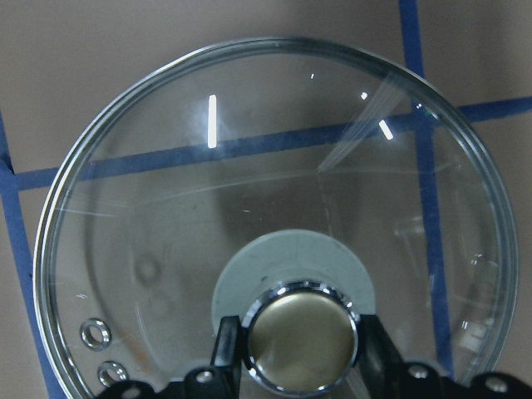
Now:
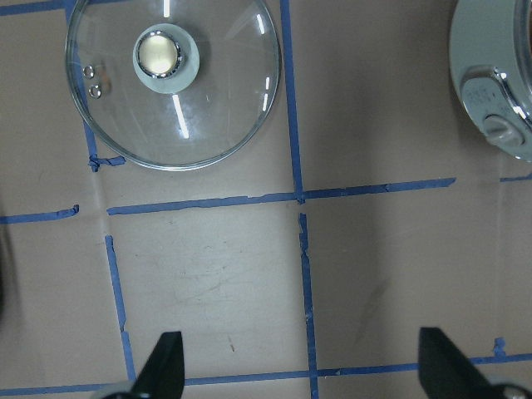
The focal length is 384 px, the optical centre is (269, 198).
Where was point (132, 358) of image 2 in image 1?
out of view
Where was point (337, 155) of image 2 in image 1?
out of view
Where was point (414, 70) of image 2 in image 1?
out of view
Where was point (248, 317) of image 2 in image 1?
out of view
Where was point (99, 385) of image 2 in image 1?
out of view
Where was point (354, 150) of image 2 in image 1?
out of view
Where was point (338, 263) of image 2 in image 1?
out of view
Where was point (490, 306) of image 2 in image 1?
out of view
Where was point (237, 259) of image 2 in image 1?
out of view
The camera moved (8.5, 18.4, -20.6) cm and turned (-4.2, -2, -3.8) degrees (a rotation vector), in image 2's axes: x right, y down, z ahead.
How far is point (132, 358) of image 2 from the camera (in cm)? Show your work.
Same point in image 1: out of view, so can't triangulate
Depth by eye ≈ 50.7 cm
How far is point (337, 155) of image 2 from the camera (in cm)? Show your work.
Same point in image 1: out of view, so can't triangulate
Depth by eye ≈ 45.1 cm
